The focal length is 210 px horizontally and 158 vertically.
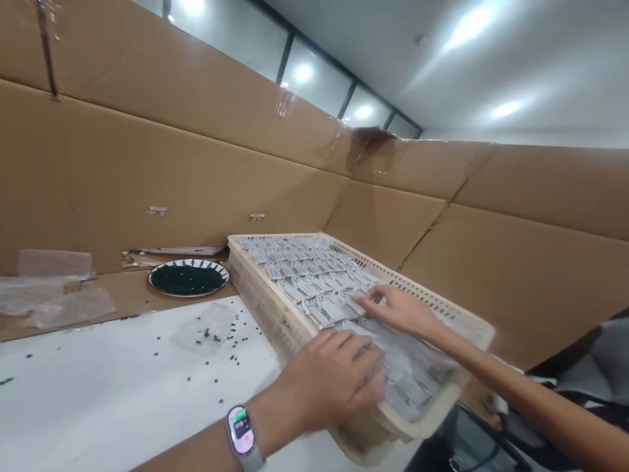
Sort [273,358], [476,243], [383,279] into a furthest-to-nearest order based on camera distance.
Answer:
[383,279], [476,243], [273,358]

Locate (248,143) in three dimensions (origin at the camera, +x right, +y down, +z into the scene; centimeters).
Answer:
(-15.6, -28.7, 47.5)

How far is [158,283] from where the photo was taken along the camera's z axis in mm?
458

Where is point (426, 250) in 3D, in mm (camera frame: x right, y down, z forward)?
(325, 55, 637)

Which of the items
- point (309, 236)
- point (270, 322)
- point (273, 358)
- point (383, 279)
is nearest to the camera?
point (273, 358)

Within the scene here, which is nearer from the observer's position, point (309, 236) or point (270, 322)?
point (270, 322)

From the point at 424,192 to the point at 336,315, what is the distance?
20.12 inches

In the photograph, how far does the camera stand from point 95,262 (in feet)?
1.443

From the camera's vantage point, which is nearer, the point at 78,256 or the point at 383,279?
the point at 78,256

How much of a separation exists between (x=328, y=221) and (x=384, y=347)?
603mm

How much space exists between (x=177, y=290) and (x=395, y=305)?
1.532ft

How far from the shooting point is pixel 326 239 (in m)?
0.849

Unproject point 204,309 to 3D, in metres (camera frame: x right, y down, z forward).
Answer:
(-0.247, 0.217, 0.445)

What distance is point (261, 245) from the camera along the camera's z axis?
23.64 inches

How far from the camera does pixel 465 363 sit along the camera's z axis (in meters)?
0.301

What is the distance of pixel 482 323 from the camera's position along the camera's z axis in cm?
52.8

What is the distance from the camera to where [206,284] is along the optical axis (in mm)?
508

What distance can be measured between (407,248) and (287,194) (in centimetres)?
44.0

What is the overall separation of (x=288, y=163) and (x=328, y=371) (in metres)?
0.611

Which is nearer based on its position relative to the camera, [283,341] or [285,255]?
[283,341]

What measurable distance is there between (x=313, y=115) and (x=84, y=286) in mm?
757

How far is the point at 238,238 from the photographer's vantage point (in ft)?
1.965

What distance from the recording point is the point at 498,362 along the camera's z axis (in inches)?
11.32
